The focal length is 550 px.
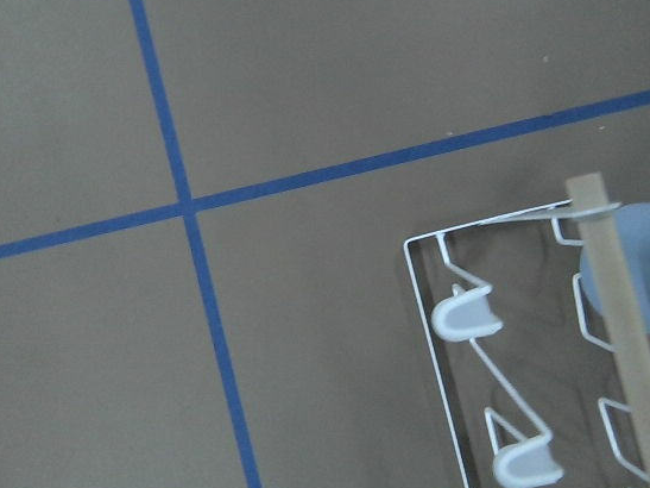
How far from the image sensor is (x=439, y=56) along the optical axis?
0.39 metres

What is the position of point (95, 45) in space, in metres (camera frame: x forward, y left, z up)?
(0.414, 0.172, 0.149)

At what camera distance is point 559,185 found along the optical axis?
15.23 inches

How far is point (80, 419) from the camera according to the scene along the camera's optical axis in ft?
1.37

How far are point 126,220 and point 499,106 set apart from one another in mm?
285

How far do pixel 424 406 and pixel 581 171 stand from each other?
0.20 meters

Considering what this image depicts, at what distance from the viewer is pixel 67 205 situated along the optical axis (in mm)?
417

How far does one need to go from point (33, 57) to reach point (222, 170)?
17.0 centimetres

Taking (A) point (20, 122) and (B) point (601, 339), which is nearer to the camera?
(B) point (601, 339)

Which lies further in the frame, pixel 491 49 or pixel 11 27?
pixel 11 27

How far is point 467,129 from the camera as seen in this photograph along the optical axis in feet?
1.29

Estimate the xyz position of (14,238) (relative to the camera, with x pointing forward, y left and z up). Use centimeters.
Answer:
(42.1, 23.4, 0.4)

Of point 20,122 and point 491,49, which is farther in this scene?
point 20,122

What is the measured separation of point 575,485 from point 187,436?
0.914 ft

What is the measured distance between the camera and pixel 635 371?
0.21 m

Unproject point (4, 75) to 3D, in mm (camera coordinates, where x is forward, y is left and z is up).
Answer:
(421, 244, 128)

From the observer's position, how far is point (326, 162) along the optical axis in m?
0.40

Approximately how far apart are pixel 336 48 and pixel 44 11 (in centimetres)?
22.4

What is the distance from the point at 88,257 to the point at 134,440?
0.459 feet

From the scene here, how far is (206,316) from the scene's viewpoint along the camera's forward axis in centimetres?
40.9

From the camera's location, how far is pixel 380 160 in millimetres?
397
